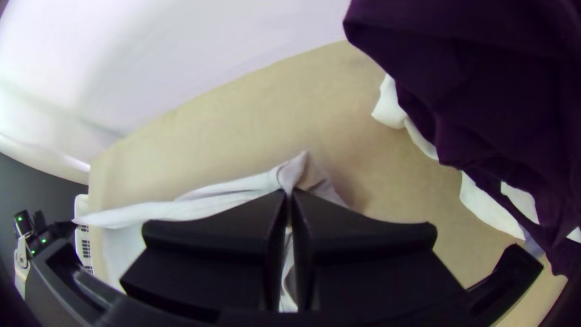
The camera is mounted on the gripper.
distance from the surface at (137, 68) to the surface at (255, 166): 341 millimeters.
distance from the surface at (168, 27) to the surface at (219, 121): 192 millimeters.
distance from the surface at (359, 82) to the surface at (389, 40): 151 millimeters.
